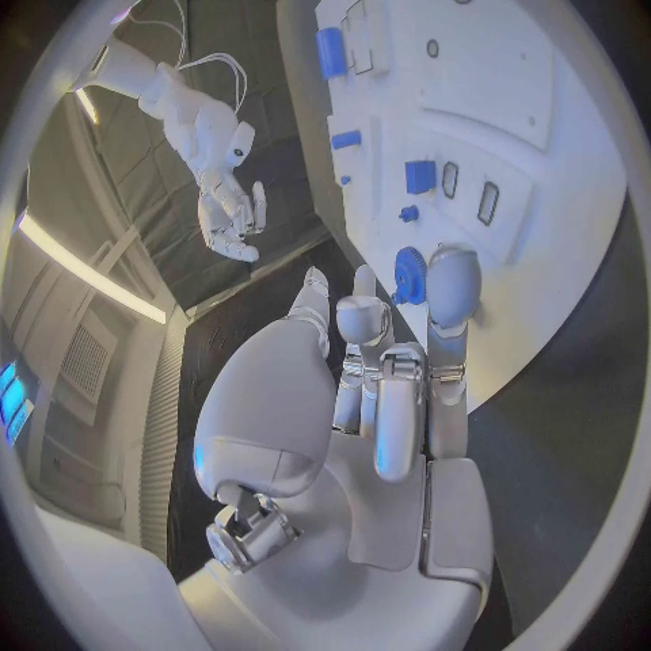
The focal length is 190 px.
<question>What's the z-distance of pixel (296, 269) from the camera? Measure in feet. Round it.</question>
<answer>The camera sees pixel (296, 269) at a depth of 4 ft.</answer>
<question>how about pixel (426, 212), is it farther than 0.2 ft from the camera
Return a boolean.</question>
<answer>true</answer>
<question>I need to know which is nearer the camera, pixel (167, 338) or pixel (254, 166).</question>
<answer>Of pixel (167, 338) and pixel (254, 166), the one in front from the camera's view is pixel (254, 166).</answer>
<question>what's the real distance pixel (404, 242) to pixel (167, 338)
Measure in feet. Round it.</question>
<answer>The distance from pixel (404, 242) to pixel (167, 338) is 6 ft.</answer>
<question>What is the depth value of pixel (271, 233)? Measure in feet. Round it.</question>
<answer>Pixel (271, 233) has a depth from the camera of 4 ft.</answer>
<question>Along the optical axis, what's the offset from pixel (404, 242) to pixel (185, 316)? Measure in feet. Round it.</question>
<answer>Measured from the camera, pixel (185, 316) sits behind pixel (404, 242) by 4 ft.</answer>
